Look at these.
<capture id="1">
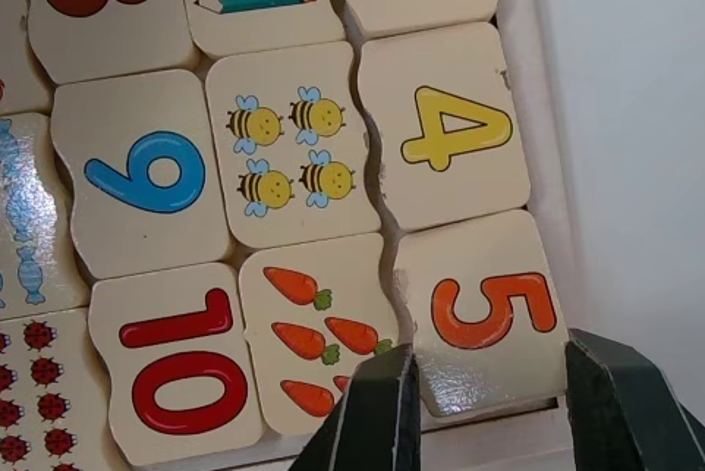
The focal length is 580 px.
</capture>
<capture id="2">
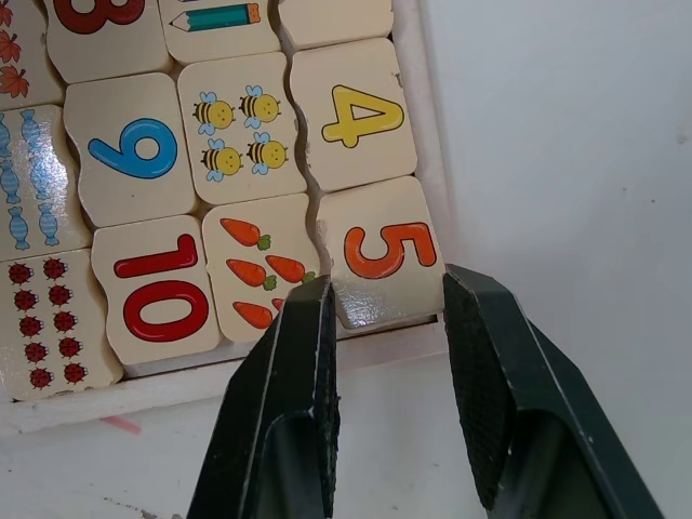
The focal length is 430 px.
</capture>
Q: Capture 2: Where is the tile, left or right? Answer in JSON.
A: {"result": "left"}
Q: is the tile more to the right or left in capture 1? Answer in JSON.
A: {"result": "left"}
